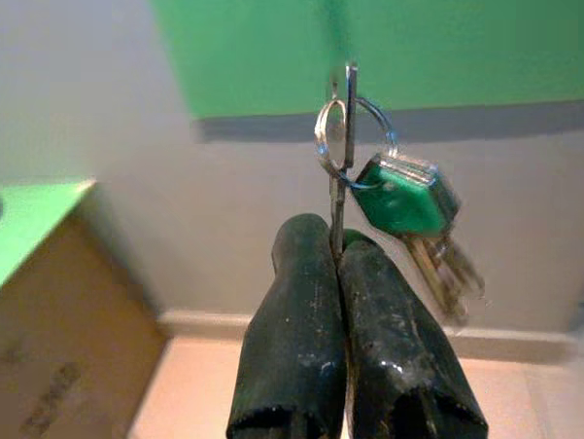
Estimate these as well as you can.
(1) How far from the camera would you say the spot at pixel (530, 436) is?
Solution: 73.8 cm
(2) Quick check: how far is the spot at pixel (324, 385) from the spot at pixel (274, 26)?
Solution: 47.3 cm
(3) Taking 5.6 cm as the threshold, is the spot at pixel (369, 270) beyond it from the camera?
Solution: Yes
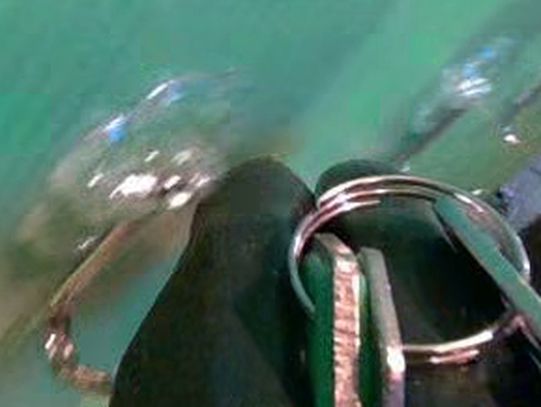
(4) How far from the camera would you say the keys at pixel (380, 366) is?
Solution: 6.3 cm
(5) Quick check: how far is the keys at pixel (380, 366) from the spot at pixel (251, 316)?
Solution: 1.1 cm
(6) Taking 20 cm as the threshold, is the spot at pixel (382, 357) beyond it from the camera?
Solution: No
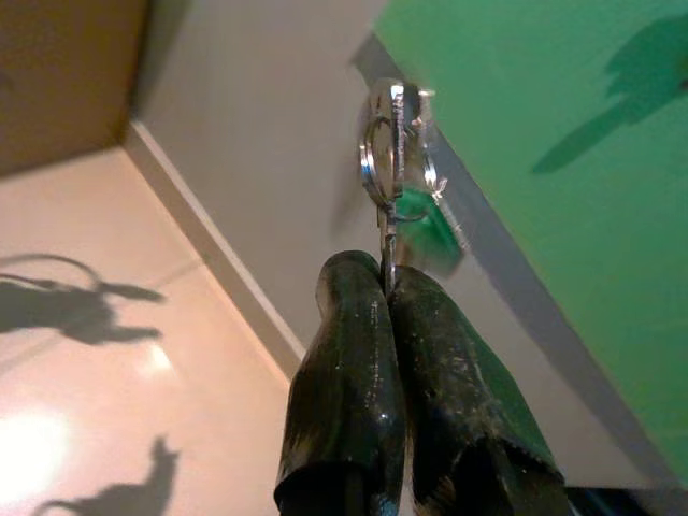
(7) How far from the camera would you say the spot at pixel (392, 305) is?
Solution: 7.9 cm
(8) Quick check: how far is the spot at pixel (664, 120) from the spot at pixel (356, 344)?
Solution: 38.4 cm
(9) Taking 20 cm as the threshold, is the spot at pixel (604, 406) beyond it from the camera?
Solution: Yes
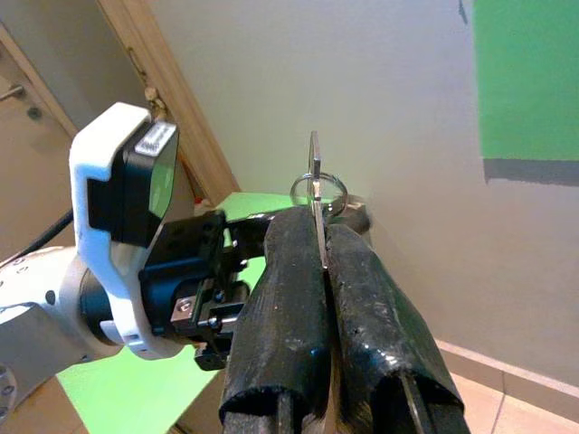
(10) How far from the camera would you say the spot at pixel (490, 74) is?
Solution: 46.9 cm
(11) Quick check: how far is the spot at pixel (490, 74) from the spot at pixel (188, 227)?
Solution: 46.5 cm
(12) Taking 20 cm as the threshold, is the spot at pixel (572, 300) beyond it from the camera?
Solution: Yes
